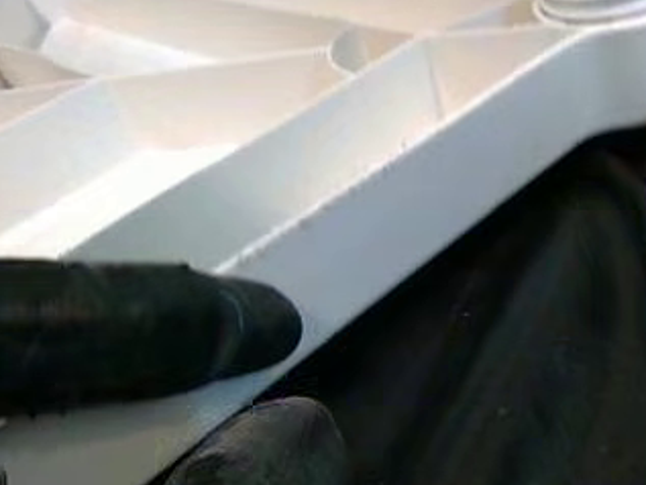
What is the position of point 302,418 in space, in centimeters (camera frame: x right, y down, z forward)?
(-0.2, 2.0, 9.5)

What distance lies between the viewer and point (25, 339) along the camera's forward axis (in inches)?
5.12

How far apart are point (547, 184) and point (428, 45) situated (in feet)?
0.169

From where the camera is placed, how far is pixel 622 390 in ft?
0.532

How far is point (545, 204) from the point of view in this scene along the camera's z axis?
8.89 inches

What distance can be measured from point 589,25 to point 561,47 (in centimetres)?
1.8

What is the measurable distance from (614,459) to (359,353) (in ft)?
0.224

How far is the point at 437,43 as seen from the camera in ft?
0.775

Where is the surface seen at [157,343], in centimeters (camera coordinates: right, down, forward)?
(-2.7, 1.7, 14.1)

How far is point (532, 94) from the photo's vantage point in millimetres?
203

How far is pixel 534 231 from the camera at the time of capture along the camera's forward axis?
219 mm

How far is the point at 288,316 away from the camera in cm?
16.3

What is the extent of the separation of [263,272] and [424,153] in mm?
46

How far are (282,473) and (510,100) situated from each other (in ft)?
0.464

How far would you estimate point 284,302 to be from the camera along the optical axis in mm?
164

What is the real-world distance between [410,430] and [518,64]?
4.14 inches

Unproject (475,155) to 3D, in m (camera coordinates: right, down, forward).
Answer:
(0.037, -0.021, 0.198)

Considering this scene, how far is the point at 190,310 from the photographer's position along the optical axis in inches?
5.70
